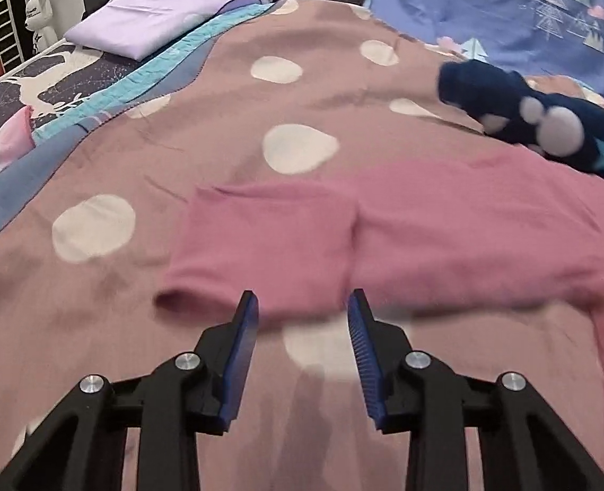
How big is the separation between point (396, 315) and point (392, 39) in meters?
0.541

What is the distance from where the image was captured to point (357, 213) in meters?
0.195

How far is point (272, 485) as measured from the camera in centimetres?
10.7

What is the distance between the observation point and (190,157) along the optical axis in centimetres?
26.0

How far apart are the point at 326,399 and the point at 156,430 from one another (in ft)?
0.302

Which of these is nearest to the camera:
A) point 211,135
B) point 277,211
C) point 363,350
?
point 363,350

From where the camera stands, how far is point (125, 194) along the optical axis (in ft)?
0.742

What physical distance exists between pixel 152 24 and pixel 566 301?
0.623 meters

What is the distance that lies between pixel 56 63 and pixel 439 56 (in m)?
0.694

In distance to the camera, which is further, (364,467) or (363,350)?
(364,467)

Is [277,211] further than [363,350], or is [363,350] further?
[277,211]

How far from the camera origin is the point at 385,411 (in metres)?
0.064

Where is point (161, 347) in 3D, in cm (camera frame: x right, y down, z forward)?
(-7.1, 5.3, 15.0)

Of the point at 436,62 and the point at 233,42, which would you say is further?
the point at 436,62

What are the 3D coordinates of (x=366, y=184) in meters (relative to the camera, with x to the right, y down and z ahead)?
(0.046, -0.043, 0.226)

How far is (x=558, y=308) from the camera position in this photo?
0.147 meters

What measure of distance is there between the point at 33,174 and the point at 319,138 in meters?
0.271

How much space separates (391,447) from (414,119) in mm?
311

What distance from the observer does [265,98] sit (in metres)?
0.333

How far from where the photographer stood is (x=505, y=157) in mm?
225

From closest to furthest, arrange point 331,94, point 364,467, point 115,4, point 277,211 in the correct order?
point 364,467 < point 277,211 < point 331,94 < point 115,4

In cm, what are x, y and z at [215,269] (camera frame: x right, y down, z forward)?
(-5.0, 1.4, 18.4)

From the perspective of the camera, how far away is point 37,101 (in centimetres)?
30.6
